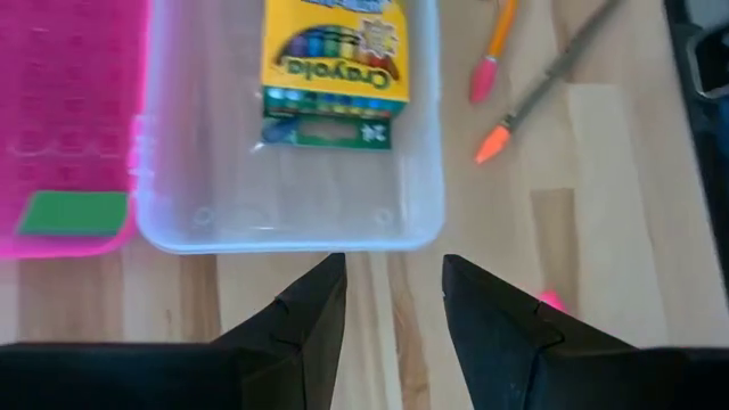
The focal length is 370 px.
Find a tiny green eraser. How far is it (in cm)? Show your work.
Pixel: (75, 213)
Opposite edges: (72, 191), (72, 236)
Size in the image = 236 − 191 = 45 px
Physical size ≈ 2.1 cm
Depth = focal length × physical size ÷ size in the image = 370 × 2.1 ÷ 45 = 17.3 cm
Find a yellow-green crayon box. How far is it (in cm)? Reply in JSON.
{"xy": [333, 68], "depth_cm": 17.7}
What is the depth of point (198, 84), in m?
0.19
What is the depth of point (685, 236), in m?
0.24
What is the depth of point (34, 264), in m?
0.17
